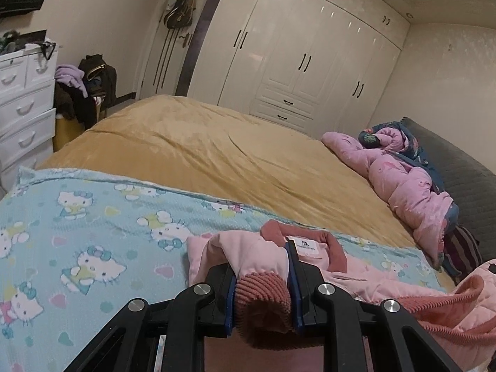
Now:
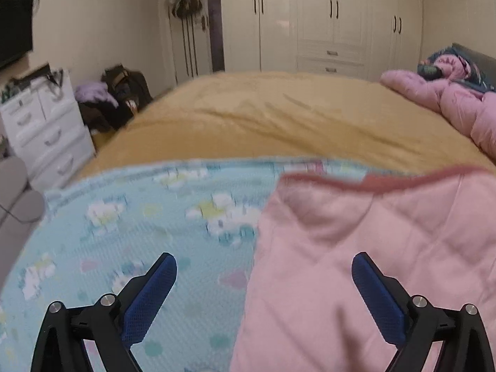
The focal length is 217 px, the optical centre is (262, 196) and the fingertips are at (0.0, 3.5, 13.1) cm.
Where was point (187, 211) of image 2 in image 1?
[138, 219]
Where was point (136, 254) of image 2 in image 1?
[98, 240]
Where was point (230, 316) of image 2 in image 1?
[160, 293]
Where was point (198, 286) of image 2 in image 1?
[141, 271]
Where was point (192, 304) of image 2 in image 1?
[136, 281]
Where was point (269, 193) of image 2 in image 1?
[197, 220]
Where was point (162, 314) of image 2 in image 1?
[115, 284]
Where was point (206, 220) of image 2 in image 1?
[151, 228]
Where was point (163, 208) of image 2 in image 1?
[120, 211]
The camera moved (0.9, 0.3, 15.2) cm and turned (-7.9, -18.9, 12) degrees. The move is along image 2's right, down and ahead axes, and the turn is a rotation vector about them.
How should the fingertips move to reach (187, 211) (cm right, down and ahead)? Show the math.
Same point in image 1: (138, 219)
Lens distortion: too large to triangulate
Depth by eye ≈ 33.7 cm
Right of the camera ≈ -12.2 cm
Down from the camera ≈ 2.5 cm
Offset = (right, down, depth) − fingertips = (-12.2, 2.5, 33.7) − (0.0, 3.5, 13.1) = (-12.2, -1.0, 20.6) cm
Is that point where the fingertips would close? no
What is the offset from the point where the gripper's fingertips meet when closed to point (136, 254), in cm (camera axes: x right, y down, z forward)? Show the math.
Same point in image 1: (98, 240)
Lens distortion: too large to triangulate
Depth by eye ≈ 26.9 cm
Right of the camera ≈ -18.5 cm
Down from the camera ≈ 8.5 cm
Offset = (right, down, depth) − fingertips = (-18.5, 8.5, 26.9) − (0.0, 3.5, 13.1) = (-18.5, 5.0, 13.8) cm
Is that point where the fingertips would close? no
